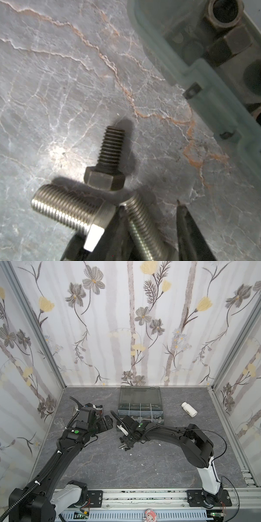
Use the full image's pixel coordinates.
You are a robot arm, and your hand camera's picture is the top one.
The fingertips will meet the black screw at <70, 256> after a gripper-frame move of 1.9 inches left, 0.9 inches down and 0.3 inches back.
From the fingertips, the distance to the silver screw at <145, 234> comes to 0.5 inches.
